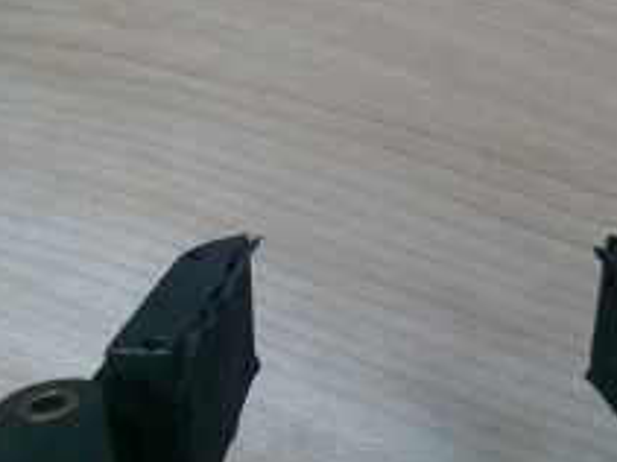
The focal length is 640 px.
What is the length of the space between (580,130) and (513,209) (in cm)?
3.6

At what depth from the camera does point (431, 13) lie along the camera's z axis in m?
0.205

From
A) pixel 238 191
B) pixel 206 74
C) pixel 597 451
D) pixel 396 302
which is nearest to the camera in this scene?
pixel 597 451

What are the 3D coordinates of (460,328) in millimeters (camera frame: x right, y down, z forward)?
(36, 23, 146)

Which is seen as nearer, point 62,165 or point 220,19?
point 62,165

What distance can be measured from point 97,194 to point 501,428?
0.384 feet

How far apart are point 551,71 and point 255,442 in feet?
0.450

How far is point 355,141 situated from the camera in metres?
0.178

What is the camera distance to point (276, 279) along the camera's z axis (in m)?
0.156

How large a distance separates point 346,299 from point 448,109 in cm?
6.8

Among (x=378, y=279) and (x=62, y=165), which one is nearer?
(x=378, y=279)

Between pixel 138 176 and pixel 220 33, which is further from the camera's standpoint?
pixel 220 33

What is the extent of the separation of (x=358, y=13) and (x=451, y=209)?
3.19 inches

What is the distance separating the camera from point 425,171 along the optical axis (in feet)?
0.561

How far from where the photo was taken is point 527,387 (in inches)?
5.40

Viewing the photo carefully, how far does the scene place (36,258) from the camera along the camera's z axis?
0.164 meters

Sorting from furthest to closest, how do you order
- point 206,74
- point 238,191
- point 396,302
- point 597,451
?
point 206,74, point 238,191, point 396,302, point 597,451

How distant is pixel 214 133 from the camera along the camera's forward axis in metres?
0.183

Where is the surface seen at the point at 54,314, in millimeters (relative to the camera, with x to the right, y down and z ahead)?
(-59, 20, 156)

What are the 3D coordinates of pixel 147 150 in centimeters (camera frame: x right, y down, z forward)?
(-4.4, -2.2, 18.1)

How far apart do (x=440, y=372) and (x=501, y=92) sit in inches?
3.56

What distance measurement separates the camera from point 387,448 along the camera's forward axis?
132mm

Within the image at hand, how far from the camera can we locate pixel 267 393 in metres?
0.141
